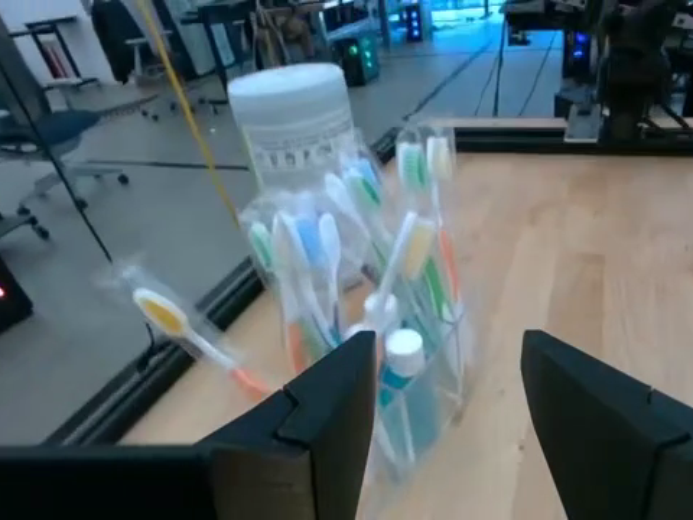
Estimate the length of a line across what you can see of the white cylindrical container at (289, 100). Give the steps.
Real span: about 9.9 cm
Opposite edges: (242, 137), (351, 115)
Span in the image = sqrt((351 - 242)^2 + (137 - 115)^2) = 111 px
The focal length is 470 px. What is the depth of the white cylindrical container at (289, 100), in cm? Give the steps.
Depth = focal length * real span / span in the image = 470 * 9.9 / 111 = 41.9 cm
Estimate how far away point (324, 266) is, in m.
0.26
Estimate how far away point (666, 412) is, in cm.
6.6
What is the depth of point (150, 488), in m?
0.04
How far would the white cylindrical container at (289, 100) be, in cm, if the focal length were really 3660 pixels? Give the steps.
Depth = focal length * real span / span in the image = 3660 * 9.9 / 111 = 326.4 cm
